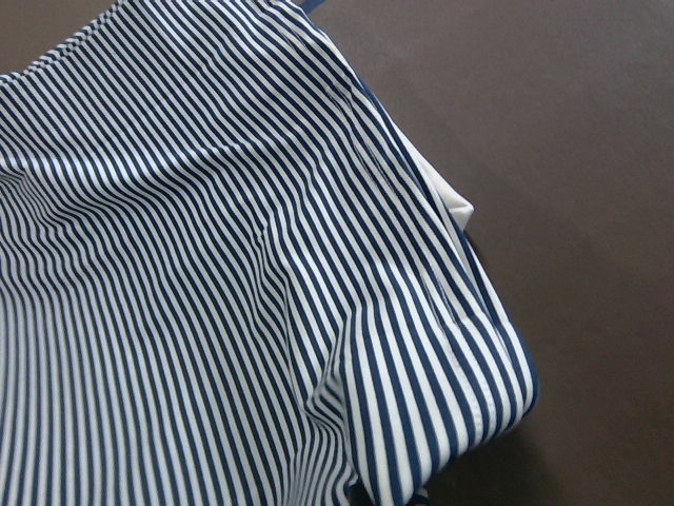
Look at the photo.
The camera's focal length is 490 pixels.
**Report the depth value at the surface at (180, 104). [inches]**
12.8 inches

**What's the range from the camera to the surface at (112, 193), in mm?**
318 millimetres

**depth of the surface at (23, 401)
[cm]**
32.9 centimetres

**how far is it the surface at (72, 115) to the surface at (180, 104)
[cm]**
8.4 centimetres

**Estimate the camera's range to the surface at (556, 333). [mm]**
258 millimetres

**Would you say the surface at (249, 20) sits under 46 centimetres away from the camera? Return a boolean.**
true

